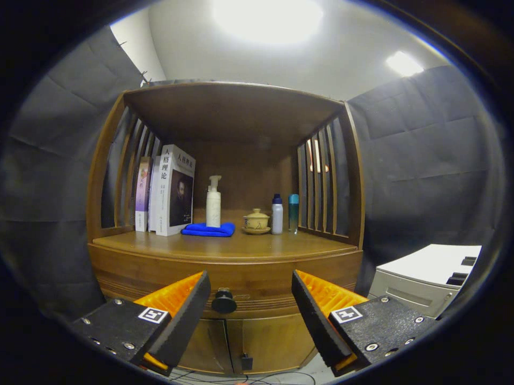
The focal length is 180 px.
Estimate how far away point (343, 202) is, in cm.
42.9
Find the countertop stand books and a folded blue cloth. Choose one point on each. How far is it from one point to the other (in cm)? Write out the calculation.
Countertop stand books: at (171, 192), depth ≈ 41.6 cm
Folded blue cloth: at (208, 229), depth ≈ 44.4 cm
Gap in the image plane ≈ 14.6 cm
Depth gap = 44.4 - 41.6 = 2.8 cm
Total distance = sqrt(gap in the image plane^2 + depth gap^2) = sqrt(14.6^2 + 2.8^2) = 14.9 cm
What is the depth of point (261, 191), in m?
0.642
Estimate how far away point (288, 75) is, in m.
1.287
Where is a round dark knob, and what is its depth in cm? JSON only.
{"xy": [224, 302], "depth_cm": 19.6}
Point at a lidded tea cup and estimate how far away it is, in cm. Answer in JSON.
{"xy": [256, 220], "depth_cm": 50.0}
